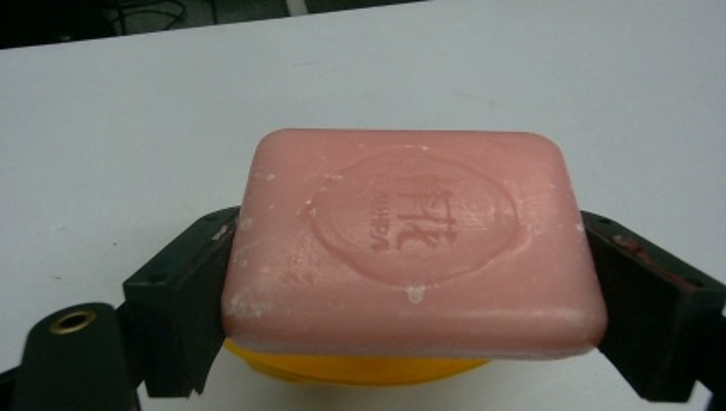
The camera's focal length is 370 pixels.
As far as I can tell, the point at column 576, row 288 is seven centimetres from the camera.
distance from the point at column 348, row 77 to the yellow-orange dish at column 360, row 369 is roughly twenty centimetres
The 3D distance between the point at column 576, row 288 and the point at column 687, row 374 comes to two centimetres.
The distance from the point at column 444, row 105 to the point at column 663, row 237 is fifteen centimetres.
A string stretched from the point at column 663, row 331 to the point at column 577, row 17 would measure thirty-four centimetres.
